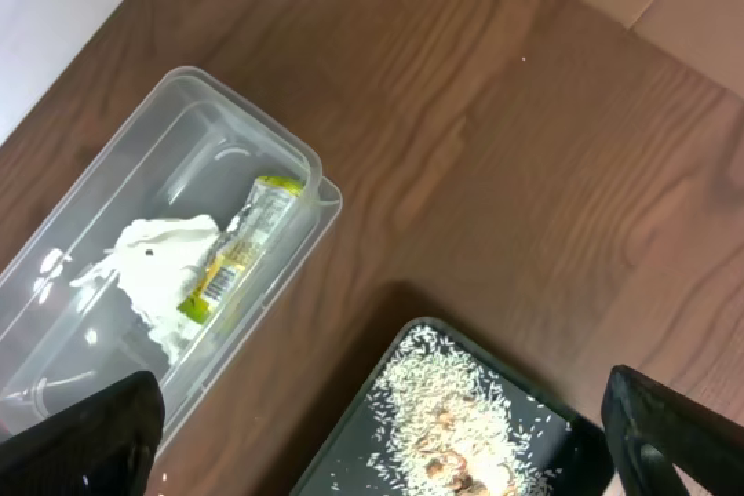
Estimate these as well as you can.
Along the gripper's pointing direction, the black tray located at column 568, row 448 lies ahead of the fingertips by 7.5 inches.
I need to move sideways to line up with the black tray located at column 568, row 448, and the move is 6.2 inches to the right.
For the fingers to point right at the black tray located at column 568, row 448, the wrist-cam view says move down.
